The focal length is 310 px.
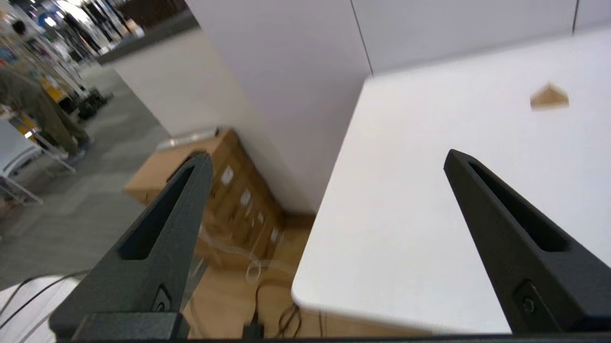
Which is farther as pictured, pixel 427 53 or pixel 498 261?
pixel 427 53

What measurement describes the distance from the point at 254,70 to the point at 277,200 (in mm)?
726

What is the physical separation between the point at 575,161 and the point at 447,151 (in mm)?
162

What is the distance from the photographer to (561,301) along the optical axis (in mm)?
65

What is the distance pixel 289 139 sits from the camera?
1.056 meters

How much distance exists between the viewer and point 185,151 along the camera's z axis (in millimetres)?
1194

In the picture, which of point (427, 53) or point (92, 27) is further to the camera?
point (92, 27)

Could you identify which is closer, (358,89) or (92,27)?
(358,89)

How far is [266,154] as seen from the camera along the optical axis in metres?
1.240

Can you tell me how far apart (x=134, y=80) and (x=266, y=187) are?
0.667m

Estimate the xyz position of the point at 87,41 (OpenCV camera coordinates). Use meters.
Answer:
(-2.990, -1.804, 4.083)

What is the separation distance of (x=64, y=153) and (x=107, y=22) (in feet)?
5.664

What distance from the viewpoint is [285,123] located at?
100.2 centimetres

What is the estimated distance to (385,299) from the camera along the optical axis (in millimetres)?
374

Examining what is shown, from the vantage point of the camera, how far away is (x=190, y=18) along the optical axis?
0.884m

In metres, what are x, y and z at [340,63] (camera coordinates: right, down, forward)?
(0.077, -0.286, 0.783)

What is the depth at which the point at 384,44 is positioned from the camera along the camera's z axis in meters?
0.712

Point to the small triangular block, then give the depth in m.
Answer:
(548, 97), 0.496 m
